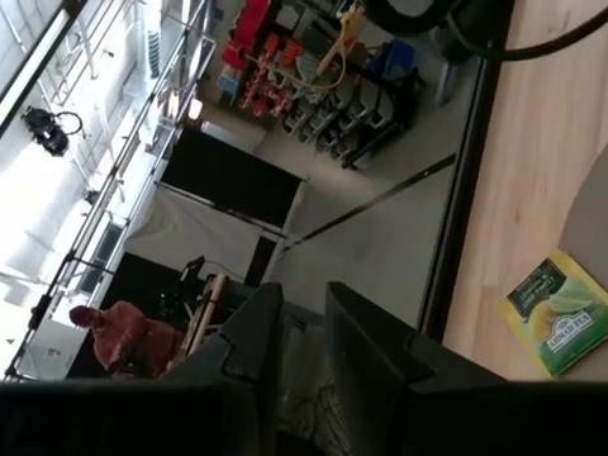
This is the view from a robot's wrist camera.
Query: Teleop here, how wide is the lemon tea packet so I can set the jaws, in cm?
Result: 6.3 cm.
